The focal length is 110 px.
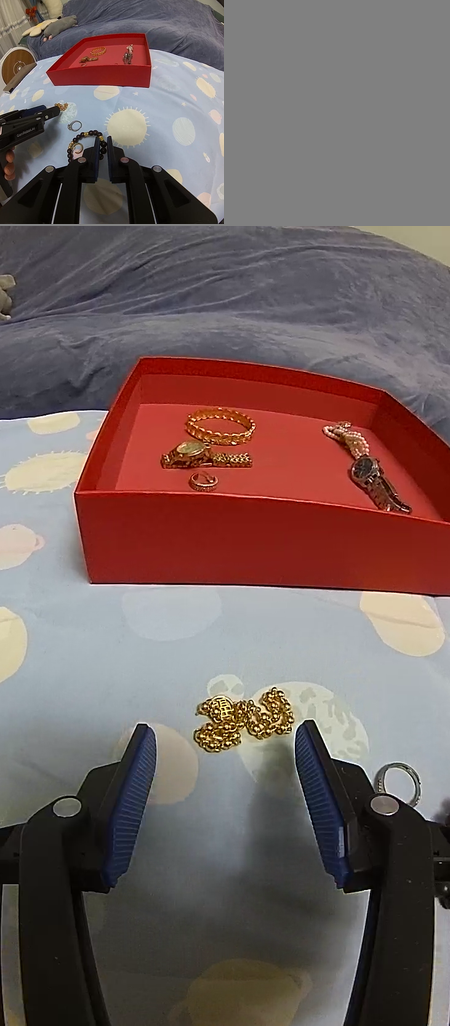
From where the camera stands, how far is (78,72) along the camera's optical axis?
199 mm

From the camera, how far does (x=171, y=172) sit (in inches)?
4.23

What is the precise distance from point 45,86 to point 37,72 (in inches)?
6.73

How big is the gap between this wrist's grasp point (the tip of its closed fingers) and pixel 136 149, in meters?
0.047

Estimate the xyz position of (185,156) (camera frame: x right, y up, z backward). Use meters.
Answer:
(0.107, -0.062, -0.115)

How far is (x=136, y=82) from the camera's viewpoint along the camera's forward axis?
0.626ft

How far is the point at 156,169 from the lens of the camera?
0.065m

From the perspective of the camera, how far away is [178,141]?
130 millimetres

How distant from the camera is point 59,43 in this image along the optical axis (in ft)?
2.463

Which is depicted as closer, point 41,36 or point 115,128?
point 115,128

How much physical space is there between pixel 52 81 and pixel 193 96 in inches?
12.98

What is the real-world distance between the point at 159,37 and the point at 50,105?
0.739 meters

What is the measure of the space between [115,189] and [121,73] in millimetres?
181

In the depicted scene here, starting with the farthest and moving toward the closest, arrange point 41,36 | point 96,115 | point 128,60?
point 41,36, point 128,60, point 96,115

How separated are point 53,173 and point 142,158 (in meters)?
0.109

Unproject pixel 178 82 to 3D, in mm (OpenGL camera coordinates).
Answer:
(146, 64, -193)

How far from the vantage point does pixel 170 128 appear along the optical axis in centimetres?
14.4

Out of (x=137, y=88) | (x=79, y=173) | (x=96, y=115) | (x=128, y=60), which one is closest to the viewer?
(x=79, y=173)

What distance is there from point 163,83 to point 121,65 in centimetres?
9.7

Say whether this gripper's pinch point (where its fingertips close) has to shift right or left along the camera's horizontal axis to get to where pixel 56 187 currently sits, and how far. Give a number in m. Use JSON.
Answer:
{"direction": "left", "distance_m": 0.029}

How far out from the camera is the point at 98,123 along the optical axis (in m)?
0.168

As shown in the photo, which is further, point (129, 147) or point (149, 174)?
point (129, 147)

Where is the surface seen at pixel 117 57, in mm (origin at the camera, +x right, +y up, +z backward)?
(17, 159, -283)

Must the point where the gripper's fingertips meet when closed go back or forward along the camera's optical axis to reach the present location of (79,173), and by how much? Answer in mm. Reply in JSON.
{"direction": "back", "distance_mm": 64}

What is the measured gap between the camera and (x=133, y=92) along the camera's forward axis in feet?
0.639

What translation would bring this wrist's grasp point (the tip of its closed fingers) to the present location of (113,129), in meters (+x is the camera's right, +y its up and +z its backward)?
(0.012, 0.010, -0.029)

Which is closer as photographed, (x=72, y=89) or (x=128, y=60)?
(x=72, y=89)
